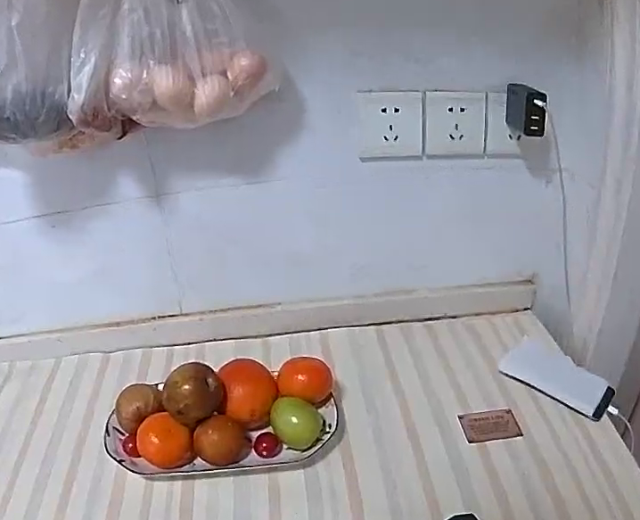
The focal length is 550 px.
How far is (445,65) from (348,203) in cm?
22.9

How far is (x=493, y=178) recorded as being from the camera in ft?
2.467

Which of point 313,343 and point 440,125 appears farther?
point 313,343

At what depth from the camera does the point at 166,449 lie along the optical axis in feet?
1.779

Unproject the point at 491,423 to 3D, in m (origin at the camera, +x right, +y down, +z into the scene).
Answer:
(0.215, 0.188, 0.630)

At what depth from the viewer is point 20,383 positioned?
2.339 ft

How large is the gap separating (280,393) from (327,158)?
303mm

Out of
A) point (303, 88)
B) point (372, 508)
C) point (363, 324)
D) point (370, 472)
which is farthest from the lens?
point (363, 324)

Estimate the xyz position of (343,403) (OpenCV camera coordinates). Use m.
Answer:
(0.032, 0.176, 0.669)

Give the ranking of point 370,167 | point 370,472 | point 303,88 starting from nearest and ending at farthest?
1. point 370,472
2. point 303,88
3. point 370,167

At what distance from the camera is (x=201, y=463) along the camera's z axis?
1.864 feet

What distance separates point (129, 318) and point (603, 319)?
692mm

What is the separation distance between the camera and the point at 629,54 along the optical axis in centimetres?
58.3

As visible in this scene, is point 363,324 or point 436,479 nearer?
point 436,479

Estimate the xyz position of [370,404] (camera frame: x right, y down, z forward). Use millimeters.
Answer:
(65, 175, 665)

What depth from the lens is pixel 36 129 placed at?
0.522 m

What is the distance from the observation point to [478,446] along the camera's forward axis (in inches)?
23.50

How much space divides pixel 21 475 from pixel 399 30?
28.14 inches

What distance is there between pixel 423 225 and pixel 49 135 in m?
0.499

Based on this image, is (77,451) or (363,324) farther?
(363,324)

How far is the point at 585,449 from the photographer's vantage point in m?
0.584

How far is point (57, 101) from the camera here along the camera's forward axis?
0.521m

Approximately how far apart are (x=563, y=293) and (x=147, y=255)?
2.158ft
